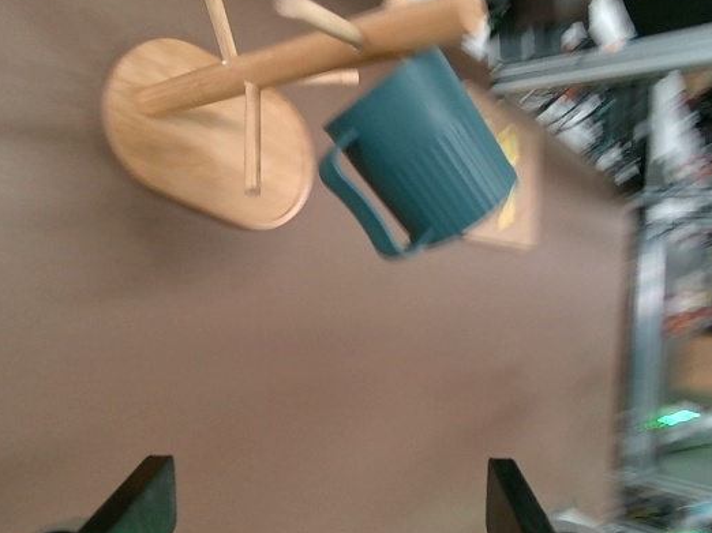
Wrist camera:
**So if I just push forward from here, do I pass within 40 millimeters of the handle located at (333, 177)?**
no

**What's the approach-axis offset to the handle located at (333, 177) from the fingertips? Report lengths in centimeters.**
The handle located at (333, 177) is 13.5 centimeters ahead.

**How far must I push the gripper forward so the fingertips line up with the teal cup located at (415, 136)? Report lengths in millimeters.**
About 128 millimeters along the axis.

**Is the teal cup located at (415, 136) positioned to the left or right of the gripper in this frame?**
Going by the photo, right.

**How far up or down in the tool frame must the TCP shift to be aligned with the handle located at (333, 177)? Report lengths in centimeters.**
It's 10.1 centimeters up.

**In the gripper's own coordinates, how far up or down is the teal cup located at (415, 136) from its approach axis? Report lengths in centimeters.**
Move 12.2 centimeters up.

